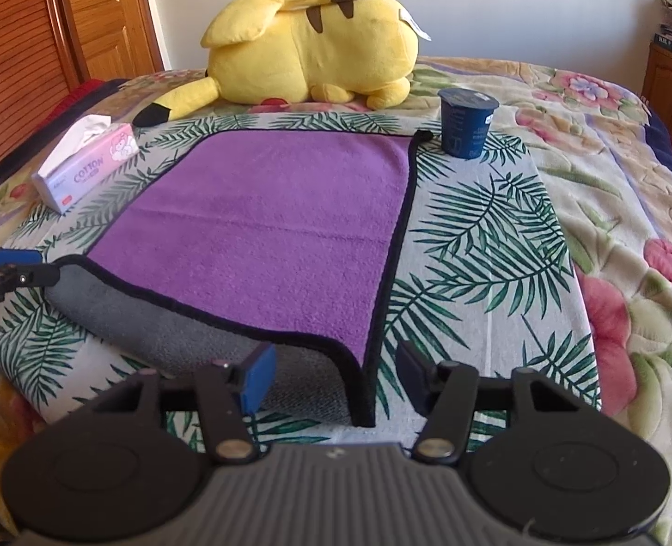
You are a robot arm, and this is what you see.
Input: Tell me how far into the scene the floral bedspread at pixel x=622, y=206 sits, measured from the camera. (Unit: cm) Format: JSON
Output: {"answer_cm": 31.3}
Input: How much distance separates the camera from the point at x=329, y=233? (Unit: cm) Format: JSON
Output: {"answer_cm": 26.9}
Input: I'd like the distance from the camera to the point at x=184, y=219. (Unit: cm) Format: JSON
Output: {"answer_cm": 29.7}
